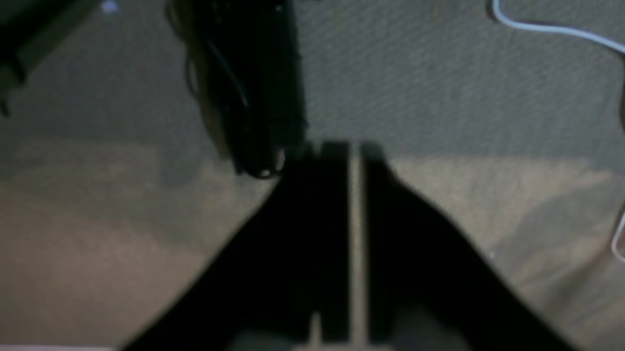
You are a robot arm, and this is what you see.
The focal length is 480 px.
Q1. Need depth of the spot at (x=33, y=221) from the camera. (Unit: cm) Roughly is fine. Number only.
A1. 86

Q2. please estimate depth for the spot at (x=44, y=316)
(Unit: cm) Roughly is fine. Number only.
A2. 105

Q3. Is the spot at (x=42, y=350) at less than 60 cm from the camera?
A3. Nope.

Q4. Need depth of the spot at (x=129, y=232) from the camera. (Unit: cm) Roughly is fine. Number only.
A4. 87

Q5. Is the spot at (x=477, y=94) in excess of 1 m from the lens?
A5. Nope.

